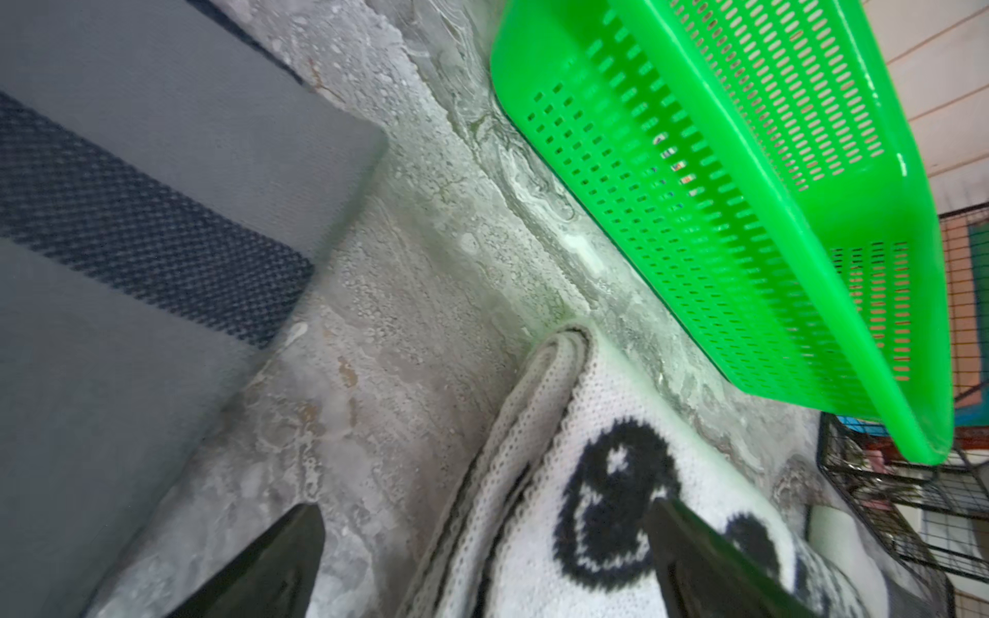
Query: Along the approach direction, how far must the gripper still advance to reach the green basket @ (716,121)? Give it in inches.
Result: 2.7 in
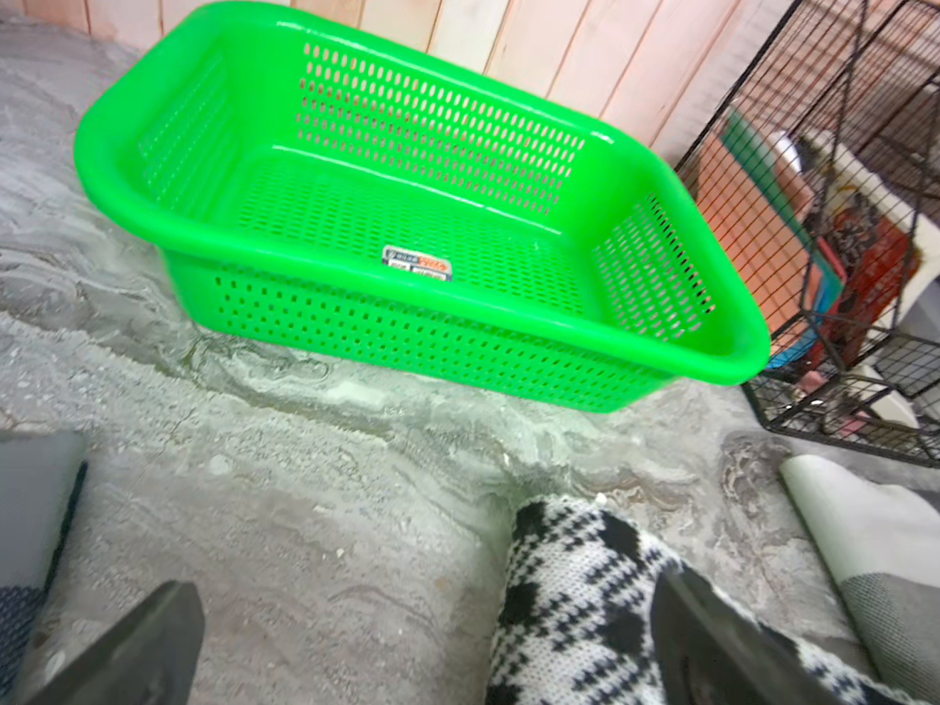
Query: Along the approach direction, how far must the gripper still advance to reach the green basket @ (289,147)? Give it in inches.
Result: 14.0 in
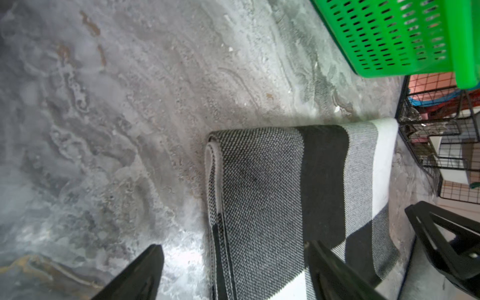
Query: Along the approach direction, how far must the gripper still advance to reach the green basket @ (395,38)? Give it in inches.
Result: 5.0 in
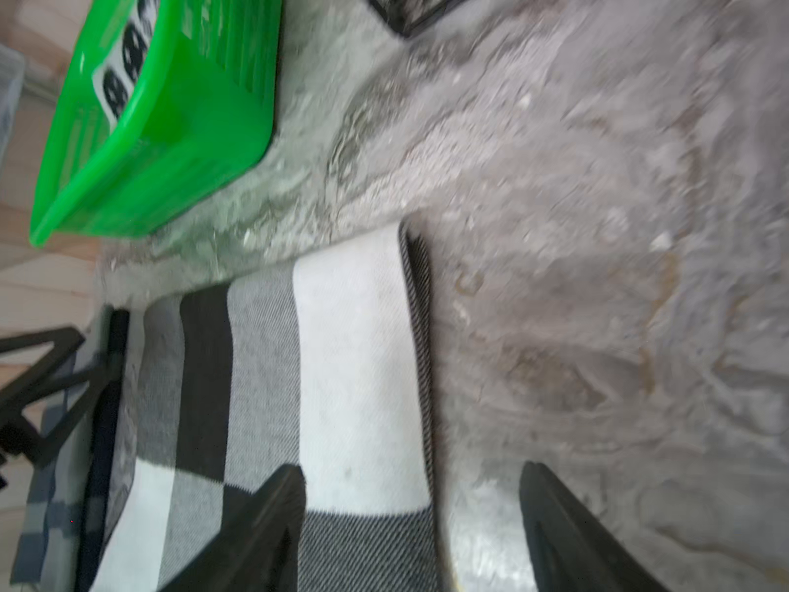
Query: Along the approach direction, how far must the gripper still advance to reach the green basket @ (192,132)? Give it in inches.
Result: 7.9 in
